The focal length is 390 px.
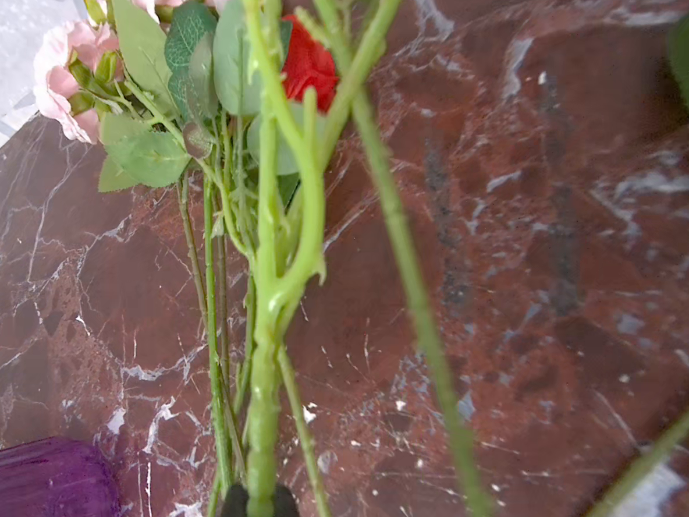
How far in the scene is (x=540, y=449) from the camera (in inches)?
7.05

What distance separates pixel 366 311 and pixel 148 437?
0.575 feet

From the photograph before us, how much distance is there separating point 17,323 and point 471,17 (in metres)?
0.450

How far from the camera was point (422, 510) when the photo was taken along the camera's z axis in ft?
0.608

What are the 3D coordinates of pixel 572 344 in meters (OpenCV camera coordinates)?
(0.089, 0.034, 0.185)

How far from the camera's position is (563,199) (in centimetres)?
20.0

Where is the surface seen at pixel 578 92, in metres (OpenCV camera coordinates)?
(0.101, -0.069, 0.210)

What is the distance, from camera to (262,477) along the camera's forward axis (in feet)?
0.246

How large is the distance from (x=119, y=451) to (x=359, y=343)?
19.6 centimetres

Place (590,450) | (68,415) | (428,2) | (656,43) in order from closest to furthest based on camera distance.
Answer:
(590,450) → (656,43) → (428,2) → (68,415)

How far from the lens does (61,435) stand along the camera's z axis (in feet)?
0.914

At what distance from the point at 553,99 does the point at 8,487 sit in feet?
1.143

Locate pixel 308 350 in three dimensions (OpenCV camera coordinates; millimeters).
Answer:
(-22, 49, 223)

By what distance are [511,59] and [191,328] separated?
23.3cm

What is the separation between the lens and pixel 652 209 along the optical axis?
0.189m

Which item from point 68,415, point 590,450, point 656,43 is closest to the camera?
point 590,450

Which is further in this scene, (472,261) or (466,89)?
(466,89)

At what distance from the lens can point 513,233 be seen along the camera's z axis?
0.204 m

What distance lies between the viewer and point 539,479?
176 millimetres

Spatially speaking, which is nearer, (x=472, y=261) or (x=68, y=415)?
(x=472, y=261)

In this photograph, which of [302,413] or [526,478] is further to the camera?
[302,413]

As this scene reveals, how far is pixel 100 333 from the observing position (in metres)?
0.289

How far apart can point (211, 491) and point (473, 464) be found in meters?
0.148
